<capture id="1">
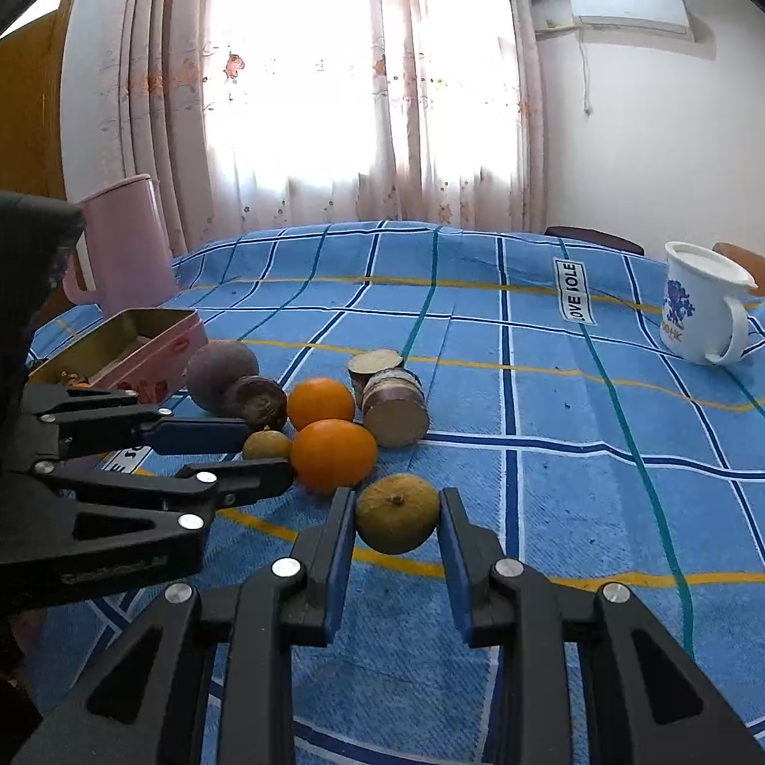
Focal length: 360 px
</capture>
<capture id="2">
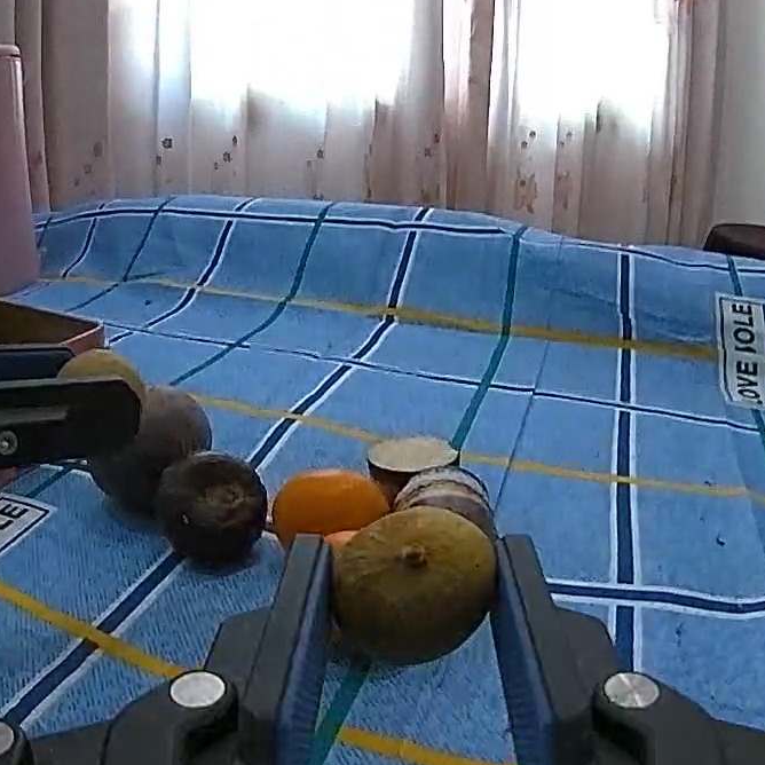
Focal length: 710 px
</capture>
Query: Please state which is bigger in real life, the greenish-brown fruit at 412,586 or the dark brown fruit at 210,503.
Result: The dark brown fruit.
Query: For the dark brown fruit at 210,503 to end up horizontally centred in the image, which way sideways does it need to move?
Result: Right.
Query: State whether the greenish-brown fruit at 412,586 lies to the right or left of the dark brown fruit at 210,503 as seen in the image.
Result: Right.
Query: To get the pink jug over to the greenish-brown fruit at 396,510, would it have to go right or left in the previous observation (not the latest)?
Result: Right.
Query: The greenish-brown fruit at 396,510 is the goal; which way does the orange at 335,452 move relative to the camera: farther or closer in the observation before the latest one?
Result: Closer.
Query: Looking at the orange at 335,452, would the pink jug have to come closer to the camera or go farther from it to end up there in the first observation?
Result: Closer.
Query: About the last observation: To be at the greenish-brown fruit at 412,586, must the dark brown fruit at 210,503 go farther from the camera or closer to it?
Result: Closer.
